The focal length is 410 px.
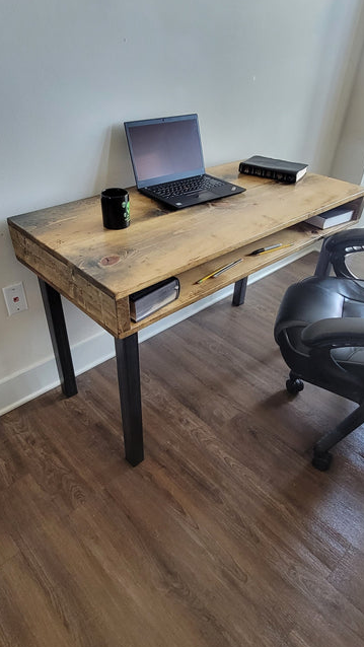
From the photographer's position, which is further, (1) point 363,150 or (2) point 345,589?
(1) point 363,150

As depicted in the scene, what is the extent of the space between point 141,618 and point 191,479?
42 centimetres

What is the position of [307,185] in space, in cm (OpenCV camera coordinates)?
(48, -53, 160)

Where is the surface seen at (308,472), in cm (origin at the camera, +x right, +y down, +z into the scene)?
(43, 50, 137)

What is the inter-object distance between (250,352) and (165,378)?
0.43 metres

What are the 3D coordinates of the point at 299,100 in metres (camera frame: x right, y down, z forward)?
(0.57, -1.08, 2.03)

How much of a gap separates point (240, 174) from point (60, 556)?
1456mm

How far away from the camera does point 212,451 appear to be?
1426mm

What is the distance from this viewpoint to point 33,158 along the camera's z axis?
4.03 ft

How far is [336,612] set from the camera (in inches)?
40.8

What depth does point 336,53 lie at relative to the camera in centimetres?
206

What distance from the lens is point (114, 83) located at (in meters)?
1.31

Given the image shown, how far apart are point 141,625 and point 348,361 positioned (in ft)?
2.83

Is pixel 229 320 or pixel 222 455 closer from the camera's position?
pixel 222 455

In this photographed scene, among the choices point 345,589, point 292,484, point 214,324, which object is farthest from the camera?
point 214,324

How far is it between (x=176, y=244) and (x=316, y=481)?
89cm

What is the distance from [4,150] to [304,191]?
1.01 meters

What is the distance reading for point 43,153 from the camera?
124 centimetres

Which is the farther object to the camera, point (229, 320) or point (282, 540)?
point (229, 320)

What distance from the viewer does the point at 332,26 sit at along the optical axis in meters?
1.94

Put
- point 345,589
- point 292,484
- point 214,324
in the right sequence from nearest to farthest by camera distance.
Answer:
1. point 345,589
2. point 292,484
3. point 214,324

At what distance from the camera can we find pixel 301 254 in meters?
2.71

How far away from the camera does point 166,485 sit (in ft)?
4.32
